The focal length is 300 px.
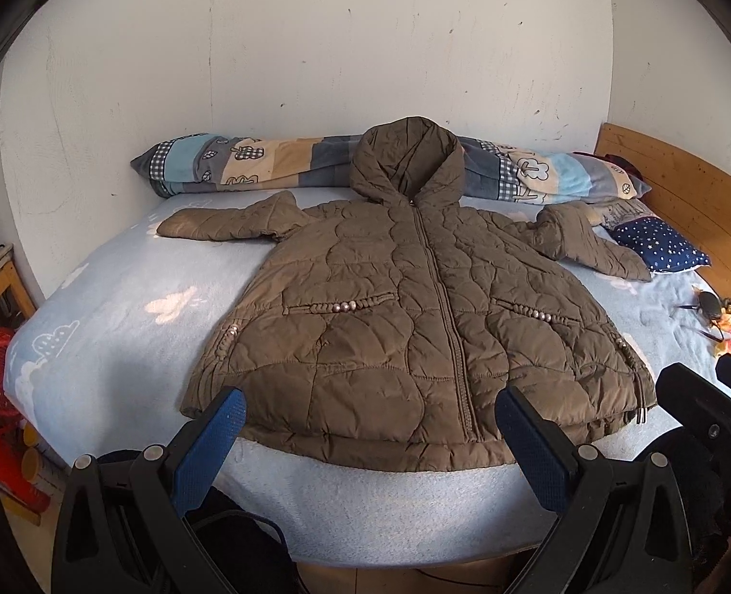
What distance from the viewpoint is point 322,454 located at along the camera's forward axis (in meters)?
0.208

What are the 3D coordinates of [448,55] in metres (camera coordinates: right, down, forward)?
(0.344, -1.022, 0.892)

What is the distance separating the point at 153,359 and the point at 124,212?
69.7 cm

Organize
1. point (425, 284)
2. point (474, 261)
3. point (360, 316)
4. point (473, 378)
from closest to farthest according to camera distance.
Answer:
point (473, 378) → point (360, 316) → point (425, 284) → point (474, 261)

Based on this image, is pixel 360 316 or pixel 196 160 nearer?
pixel 360 316

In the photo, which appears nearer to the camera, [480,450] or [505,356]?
[480,450]

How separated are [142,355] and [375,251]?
363 millimetres

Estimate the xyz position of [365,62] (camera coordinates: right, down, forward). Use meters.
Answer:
(-0.004, -0.980, 0.941)

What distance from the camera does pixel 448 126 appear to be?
109.8 cm

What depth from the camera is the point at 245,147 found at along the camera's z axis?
770mm

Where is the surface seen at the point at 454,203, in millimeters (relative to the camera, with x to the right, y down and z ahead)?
(217, -228, 669)

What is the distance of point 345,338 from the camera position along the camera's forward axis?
0.943 ft

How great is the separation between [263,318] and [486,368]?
0.769 ft

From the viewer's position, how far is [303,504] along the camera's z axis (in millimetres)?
196

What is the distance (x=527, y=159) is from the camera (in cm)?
75.3

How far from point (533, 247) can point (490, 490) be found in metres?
0.446

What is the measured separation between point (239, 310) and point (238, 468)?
0.170 meters

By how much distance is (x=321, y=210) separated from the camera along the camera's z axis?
61.1 cm

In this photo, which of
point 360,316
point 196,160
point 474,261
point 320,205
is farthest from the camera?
point 196,160

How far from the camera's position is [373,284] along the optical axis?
14.37 inches

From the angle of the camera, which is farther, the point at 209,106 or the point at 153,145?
the point at 209,106

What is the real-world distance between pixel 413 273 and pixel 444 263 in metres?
0.061

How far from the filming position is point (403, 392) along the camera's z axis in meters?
0.238
